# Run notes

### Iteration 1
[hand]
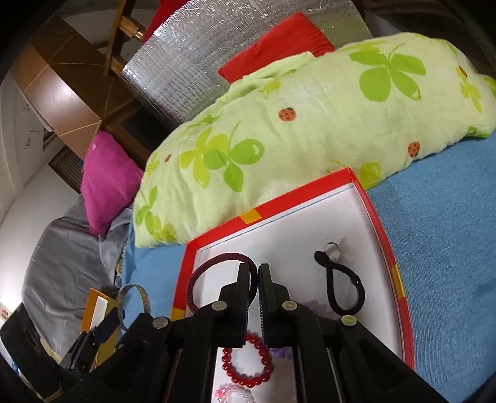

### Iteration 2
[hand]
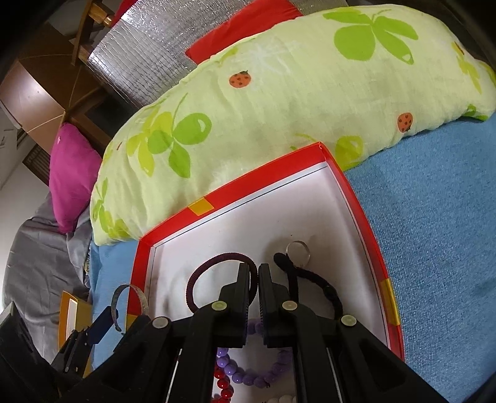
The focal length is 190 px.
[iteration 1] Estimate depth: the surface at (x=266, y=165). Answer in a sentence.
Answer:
From the look of it, the surface at (x=266, y=165) is 215 mm from the camera.
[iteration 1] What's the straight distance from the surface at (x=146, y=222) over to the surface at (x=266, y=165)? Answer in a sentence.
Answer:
In the real scene, the surface at (x=146, y=222) and the surface at (x=266, y=165) are separated by 265 mm, point to point.
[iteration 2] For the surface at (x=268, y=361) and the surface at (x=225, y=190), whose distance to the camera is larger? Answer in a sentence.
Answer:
Comparing the surface at (x=225, y=190) and the surface at (x=268, y=361), the more distant object is the surface at (x=225, y=190).
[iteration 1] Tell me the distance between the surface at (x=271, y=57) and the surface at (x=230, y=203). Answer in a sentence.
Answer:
The segment joining the surface at (x=271, y=57) and the surface at (x=230, y=203) has a length of 585 mm.
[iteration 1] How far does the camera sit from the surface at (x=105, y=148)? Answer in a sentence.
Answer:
The depth at the surface at (x=105, y=148) is 573 mm.
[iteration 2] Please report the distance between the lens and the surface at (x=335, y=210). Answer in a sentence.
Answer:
Measured from the camera, the surface at (x=335, y=210) is 137 mm away.
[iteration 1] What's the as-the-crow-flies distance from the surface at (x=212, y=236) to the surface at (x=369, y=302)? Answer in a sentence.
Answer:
Measured point to point, the surface at (x=212, y=236) and the surface at (x=369, y=302) are 228 mm apart.
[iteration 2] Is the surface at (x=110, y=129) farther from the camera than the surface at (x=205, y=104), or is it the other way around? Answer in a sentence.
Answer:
Checking the surface at (x=110, y=129) against the surface at (x=205, y=104), the farther from the camera turns out to be the surface at (x=110, y=129).
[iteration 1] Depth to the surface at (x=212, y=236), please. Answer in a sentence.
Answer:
The z-distance from the camera to the surface at (x=212, y=236) is 286 mm.
